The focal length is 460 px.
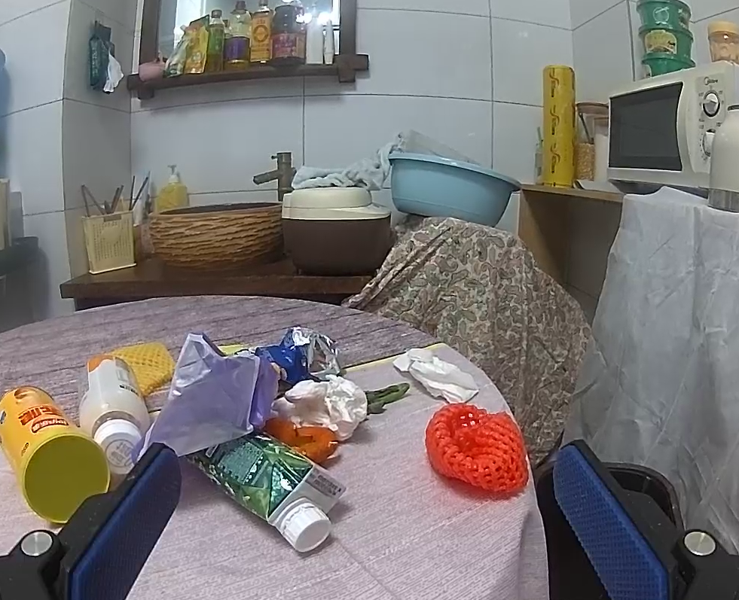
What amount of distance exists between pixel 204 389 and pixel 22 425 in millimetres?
149

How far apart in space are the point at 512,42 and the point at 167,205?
3.993 ft

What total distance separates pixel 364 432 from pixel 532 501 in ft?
0.52

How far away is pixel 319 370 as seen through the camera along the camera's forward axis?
45.6 cm

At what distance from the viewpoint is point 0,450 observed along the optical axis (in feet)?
1.01

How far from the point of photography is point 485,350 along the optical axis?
1.02m

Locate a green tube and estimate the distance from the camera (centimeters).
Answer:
(267, 482), 25.3 centimeters

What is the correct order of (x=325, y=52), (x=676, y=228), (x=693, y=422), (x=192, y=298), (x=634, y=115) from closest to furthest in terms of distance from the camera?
(x=693, y=422) → (x=676, y=228) → (x=192, y=298) → (x=634, y=115) → (x=325, y=52)

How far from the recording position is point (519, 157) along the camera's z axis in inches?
54.88

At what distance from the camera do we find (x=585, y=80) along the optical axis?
1.24 meters

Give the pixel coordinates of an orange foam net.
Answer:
(475,449)

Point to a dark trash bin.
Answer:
(576, 564)

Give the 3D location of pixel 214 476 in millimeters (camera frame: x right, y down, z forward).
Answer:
(-101, 114, 274)

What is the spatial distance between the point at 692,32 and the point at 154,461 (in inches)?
54.76

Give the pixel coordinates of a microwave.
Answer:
(675, 129)

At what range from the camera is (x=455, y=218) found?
1.07m

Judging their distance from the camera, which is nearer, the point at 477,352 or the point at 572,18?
the point at 477,352

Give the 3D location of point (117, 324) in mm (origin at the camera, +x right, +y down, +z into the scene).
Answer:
(-395, 37, 654)

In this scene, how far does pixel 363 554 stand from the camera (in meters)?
0.26

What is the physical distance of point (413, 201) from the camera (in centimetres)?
110.3

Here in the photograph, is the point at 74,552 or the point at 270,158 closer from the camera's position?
the point at 74,552
